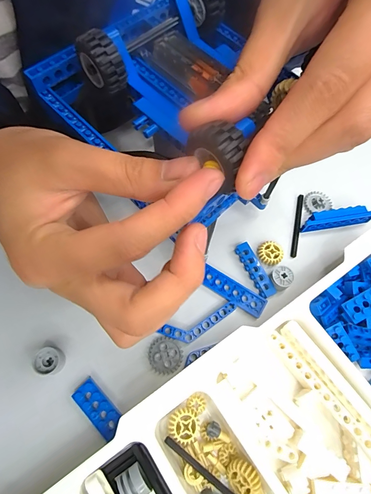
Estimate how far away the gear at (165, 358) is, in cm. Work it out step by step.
Edge pixels: (164, 336), (164, 375)
Actual size ~ 2.8 cm
Apparent size = 375 - 336 = 39 px
Focal length ~ 300 px
Distance from the camera = focal length * actual size / apparent size = 300 * 2.8 / 39 = 21.5 cm
